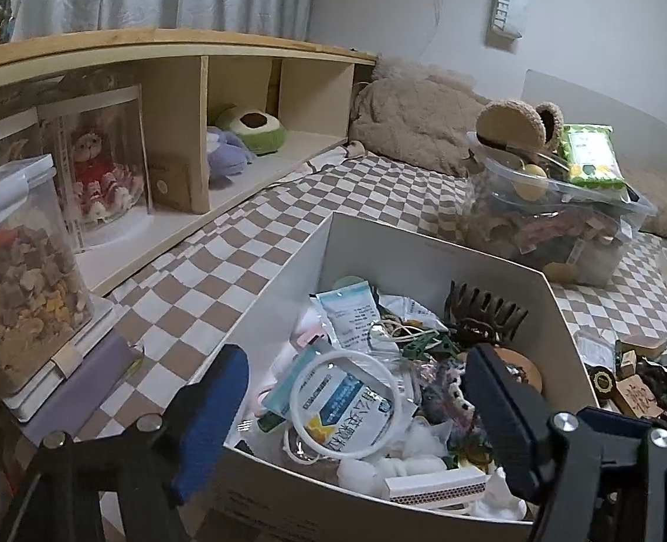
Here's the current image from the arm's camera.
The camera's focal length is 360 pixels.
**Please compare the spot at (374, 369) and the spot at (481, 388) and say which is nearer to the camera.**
The spot at (481, 388) is closer.

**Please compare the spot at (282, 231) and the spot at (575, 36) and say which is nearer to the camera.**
The spot at (282, 231) is closer.

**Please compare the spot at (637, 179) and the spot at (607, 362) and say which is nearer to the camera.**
The spot at (607, 362) is closer.

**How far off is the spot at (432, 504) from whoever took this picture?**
The camera is 18.5cm from the spot at (432, 504).

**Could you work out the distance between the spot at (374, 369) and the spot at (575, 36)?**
Looks like 144.0cm.

